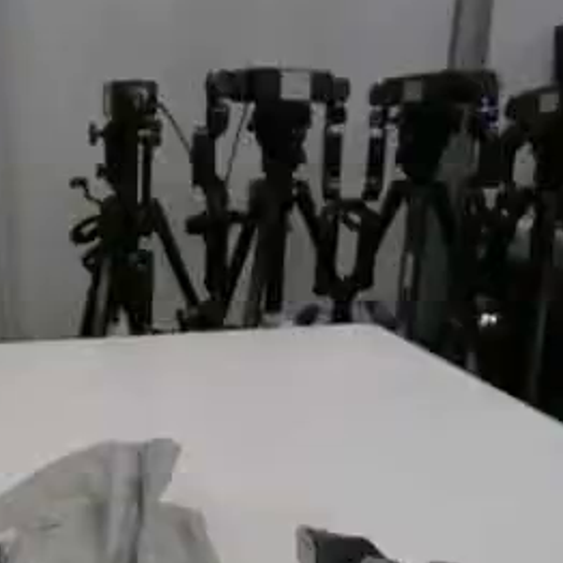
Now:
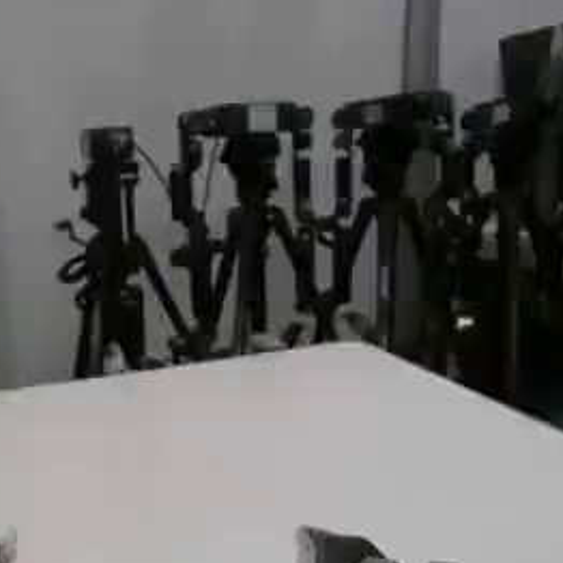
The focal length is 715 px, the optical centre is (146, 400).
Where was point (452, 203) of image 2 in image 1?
[487, 193]
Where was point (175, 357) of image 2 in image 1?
[182, 328]
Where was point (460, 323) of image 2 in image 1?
[484, 320]
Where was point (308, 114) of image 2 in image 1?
[344, 87]
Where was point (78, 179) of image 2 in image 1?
[97, 134]
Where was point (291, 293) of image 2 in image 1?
[310, 273]
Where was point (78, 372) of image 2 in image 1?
[81, 334]
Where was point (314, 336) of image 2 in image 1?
[330, 319]
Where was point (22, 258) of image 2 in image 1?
[37, 216]
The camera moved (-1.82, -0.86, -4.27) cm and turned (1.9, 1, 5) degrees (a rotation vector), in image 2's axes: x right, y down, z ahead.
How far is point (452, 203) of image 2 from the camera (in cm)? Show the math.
Match in image 1: (487, 193)
Lens distortion: small
Corrected for the turn = (487, 193) rotated by (-1.9, -1, -5) degrees = (451, 192)
Shift in y = 192 - 203 = -11 px
Pixels from centre = 192 - 400 = -208 px
Depth = (focal length · move down - pixels from centre · move ahead) / shift = (715 · (-0.86) - (-208) · (-4.27)) / (-11) = (-614.9 - 888.16) / (-11) = -1503.06 / (-11) = 136.6 cm
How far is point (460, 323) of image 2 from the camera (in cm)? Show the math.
Match in image 1: (484, 320)
Lens distortion: small
Corrected for the turn = (484, 320) rotated by (-1.9, -1, -5) degrees = (461, 316)
Shift in y = 316 - 323 = -7 px, too small to triangulate
Estimated depth ≈ 122.9 cm
